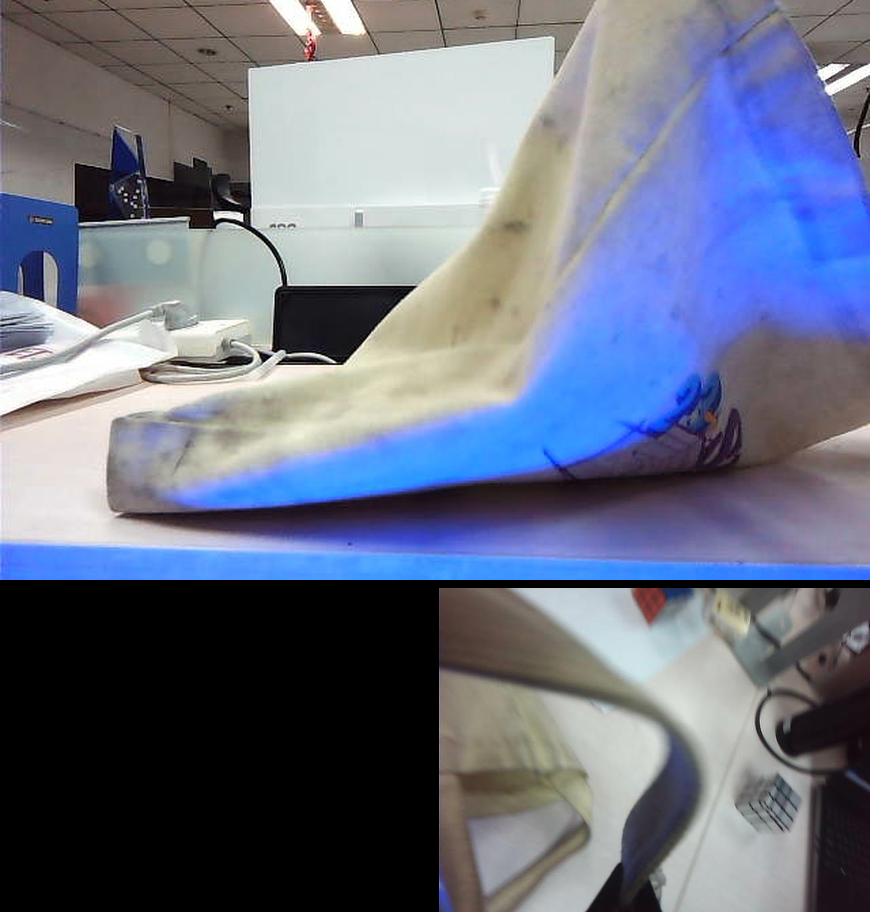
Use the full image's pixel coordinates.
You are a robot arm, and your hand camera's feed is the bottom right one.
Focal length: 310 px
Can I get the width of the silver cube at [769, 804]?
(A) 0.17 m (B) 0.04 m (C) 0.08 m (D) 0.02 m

(C)

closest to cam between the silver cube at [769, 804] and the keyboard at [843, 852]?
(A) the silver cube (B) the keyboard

(A)

